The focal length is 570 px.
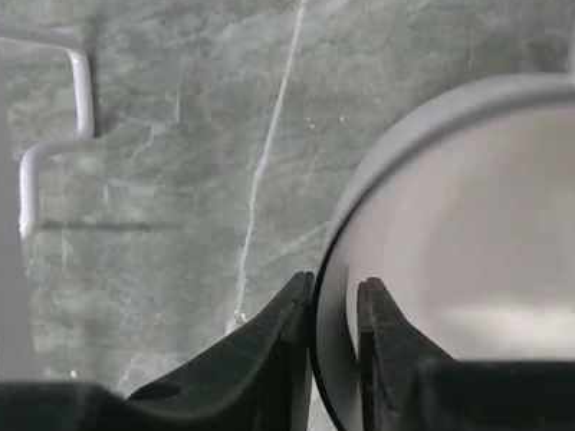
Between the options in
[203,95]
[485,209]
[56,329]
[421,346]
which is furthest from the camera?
[56,329]

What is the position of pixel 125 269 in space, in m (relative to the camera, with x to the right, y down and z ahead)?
(-0.054, 0.018, 0.200)

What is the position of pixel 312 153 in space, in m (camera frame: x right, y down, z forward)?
(0.008, -0.019, 0.177)

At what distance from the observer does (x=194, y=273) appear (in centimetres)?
19.4

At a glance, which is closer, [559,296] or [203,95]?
[559,296]

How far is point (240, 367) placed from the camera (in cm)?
8.7

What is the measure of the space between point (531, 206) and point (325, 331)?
6.7 centimetres

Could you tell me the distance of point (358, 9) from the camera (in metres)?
0.167

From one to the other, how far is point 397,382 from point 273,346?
1.00 inches

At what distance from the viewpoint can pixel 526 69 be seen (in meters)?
0.157

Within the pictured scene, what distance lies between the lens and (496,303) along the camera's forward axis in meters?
0.160

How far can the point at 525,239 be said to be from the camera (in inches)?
6.03

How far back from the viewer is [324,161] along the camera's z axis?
0.177 m

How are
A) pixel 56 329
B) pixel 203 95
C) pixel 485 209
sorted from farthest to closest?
pixel 56 329 > pixel 203 95 > pixel 485 209

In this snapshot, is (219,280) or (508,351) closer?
(508,351)

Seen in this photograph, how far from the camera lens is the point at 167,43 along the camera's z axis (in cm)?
18.3

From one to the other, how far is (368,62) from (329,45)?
0.042 ft

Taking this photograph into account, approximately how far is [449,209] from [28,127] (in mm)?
141

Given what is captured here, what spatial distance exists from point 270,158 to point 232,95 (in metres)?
0.023

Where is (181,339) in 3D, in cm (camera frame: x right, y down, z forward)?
(-3.6, 4.3, 20.0)

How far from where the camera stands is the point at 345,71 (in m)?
0.171

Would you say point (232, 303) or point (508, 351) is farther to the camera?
point (232, 303)

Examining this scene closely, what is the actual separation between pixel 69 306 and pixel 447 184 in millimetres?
138
